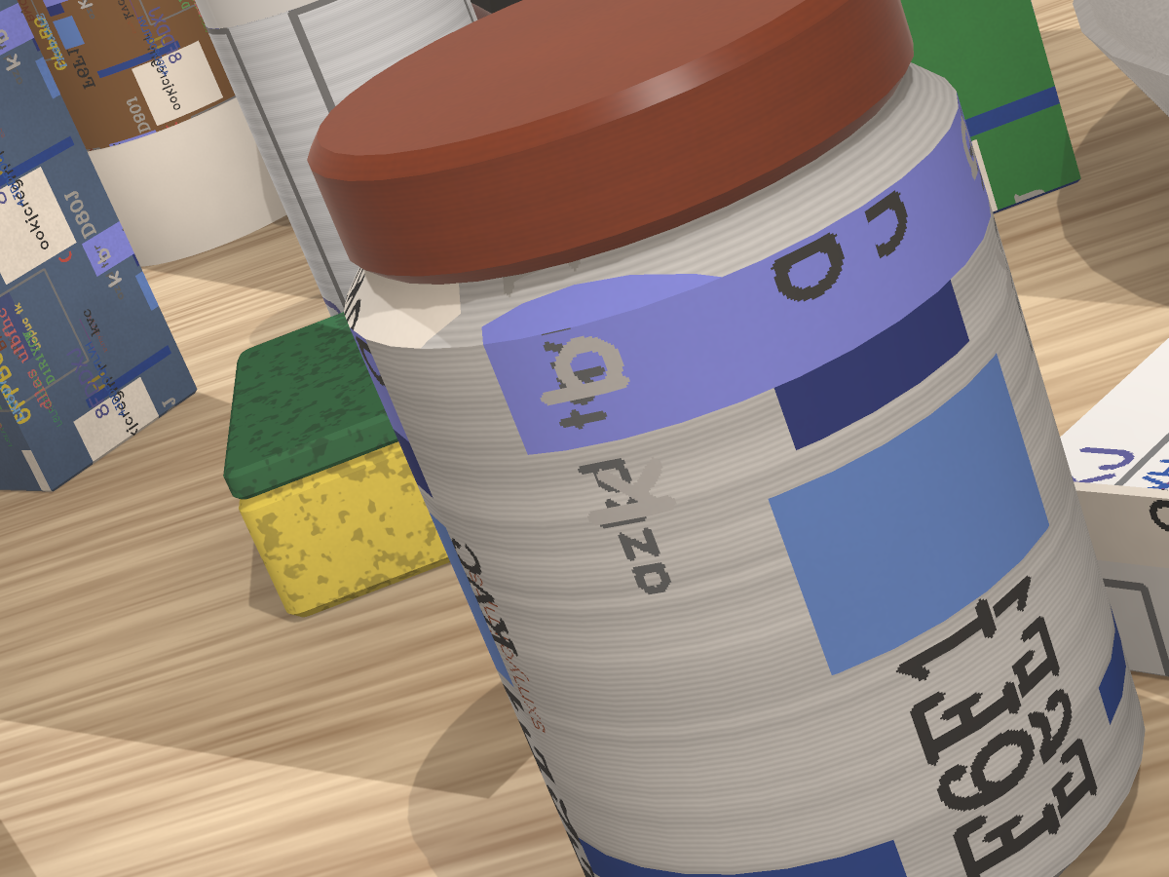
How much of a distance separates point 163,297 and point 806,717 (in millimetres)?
444

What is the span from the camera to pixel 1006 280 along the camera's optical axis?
0.244 metres

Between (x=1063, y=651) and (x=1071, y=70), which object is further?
(x=1071, y=70)

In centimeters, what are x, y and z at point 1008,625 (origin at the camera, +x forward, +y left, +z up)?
(23.9, -4.7, -2.1)

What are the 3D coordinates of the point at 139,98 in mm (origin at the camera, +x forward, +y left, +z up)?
(659, 135, 103)

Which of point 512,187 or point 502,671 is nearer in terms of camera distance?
point 512,187

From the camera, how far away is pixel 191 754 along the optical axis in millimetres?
368

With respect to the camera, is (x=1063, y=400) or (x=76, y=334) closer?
(x=1063, y=400)

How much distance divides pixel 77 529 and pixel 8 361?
1.90 inches

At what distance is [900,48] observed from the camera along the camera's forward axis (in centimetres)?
23.1

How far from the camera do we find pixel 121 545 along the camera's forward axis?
471mm

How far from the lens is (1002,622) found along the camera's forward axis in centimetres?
23.9

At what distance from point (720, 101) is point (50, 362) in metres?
0.336

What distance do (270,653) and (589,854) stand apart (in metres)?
0.143

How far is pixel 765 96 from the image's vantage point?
0.215m

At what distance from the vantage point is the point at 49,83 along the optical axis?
51.8 cm

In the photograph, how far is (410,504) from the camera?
1.294 ft
